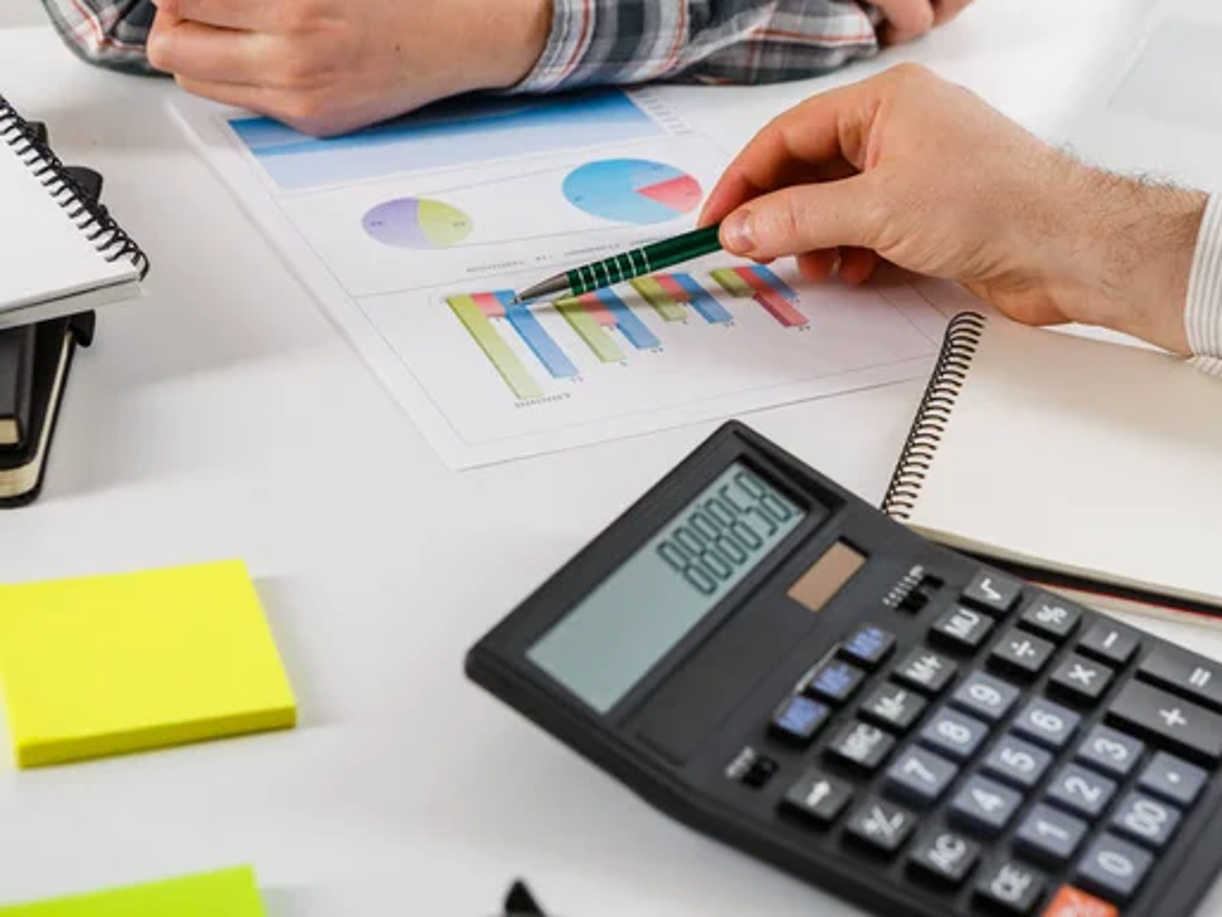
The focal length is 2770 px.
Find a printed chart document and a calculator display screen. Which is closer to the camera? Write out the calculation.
Printed chart document: pixel (520, 227), depth ~ 112.8 cm
Calculator display screen: pixel (665, 587), depth ~ 88.2 cm
Comparison: 88.2 < 112.8
Closer to the camera: calculator display screen
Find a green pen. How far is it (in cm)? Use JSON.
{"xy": [625, 265], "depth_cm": 108.7}
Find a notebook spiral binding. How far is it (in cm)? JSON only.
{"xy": [932, 415], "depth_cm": 100.6}
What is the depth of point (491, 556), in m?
0.95
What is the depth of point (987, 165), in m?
1.08
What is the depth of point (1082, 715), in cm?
86.6
